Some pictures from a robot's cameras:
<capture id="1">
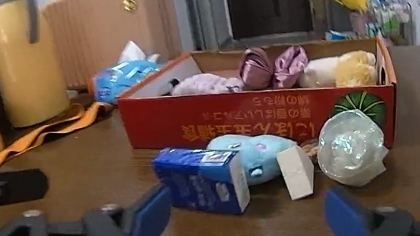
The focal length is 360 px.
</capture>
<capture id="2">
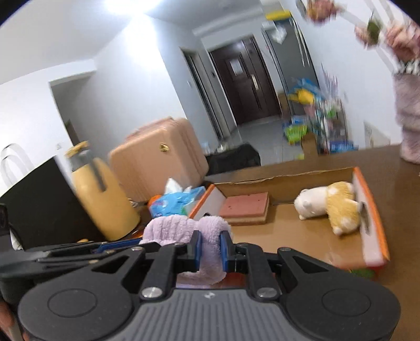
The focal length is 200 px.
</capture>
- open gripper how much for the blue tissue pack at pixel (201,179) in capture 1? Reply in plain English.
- The blue tissue pack at pixel (201,179) in capture 1: about 3.1 inches.
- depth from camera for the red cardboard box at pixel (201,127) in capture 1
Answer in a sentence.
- Its depth is about 15.9 inches.
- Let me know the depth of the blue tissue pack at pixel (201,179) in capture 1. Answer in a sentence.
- It's roughly 11.4 inches from the lens.
